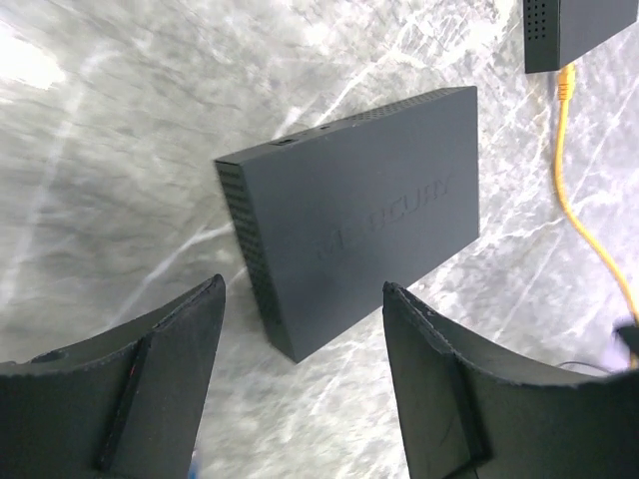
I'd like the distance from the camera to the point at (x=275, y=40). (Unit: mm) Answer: about 170 mm
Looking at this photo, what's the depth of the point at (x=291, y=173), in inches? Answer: about 6.3 in
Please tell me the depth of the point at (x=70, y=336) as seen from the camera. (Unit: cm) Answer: about 14.6 cm
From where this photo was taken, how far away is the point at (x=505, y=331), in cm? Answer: about 39.0 cm
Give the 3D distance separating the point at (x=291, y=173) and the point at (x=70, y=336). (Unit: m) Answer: about 0.105 m
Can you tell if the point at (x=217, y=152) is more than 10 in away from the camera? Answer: no
